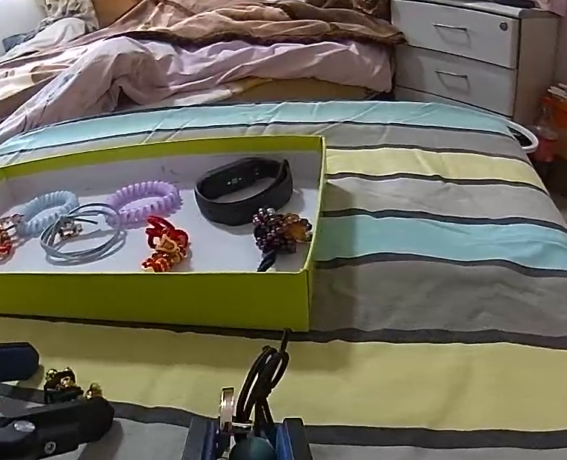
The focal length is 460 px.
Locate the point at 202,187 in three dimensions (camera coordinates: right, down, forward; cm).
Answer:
(-5.2, -2.9, 29.5)

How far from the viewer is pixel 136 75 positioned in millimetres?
896

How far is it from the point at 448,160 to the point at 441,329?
0.609 ft

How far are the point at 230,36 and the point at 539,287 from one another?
1.05m

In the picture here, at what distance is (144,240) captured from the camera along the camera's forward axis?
0.27 m

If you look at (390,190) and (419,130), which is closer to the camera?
(390,190)

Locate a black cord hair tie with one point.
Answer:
(264, 374)

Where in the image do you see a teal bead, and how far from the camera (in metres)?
(251, 457), 0.109 metres

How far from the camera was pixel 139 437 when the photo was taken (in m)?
0.16

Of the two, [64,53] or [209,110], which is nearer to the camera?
[209,110]

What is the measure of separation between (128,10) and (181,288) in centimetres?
238.2

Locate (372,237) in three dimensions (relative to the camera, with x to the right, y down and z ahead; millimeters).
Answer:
(50, 3, 256)

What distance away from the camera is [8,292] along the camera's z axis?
0.690 feet

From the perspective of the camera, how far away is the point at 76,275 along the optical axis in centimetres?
19.6

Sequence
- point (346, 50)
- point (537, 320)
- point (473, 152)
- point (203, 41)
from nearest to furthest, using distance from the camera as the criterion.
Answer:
1. point (537, 320)
2. point (473, 152)
3. point (203, 41)
4. point (346, 50)

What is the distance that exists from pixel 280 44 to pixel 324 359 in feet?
3.56

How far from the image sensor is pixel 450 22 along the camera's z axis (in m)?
1.10

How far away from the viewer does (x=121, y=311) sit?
0.681 ft

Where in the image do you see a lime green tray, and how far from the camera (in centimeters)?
[113, 296], 20.1 centimeters

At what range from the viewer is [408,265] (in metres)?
0.23
